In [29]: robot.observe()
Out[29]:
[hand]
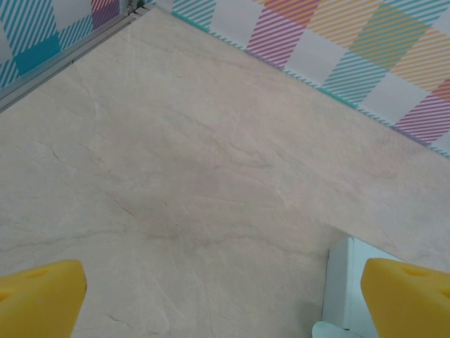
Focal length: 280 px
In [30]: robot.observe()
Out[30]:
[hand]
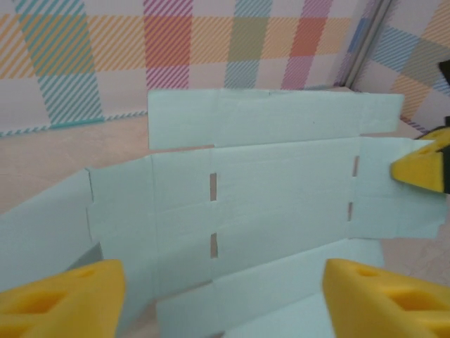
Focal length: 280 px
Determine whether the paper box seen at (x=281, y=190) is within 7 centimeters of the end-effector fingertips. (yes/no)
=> no
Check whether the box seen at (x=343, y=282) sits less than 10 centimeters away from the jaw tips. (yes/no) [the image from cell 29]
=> no
